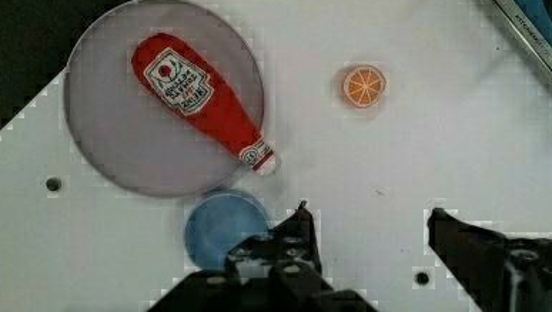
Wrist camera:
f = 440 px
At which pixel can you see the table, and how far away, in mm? [420, 153], 558 millimetres
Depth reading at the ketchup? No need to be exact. 494 millimetres
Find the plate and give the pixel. [100, 146]
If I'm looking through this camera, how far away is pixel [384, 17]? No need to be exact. 560 millimetres
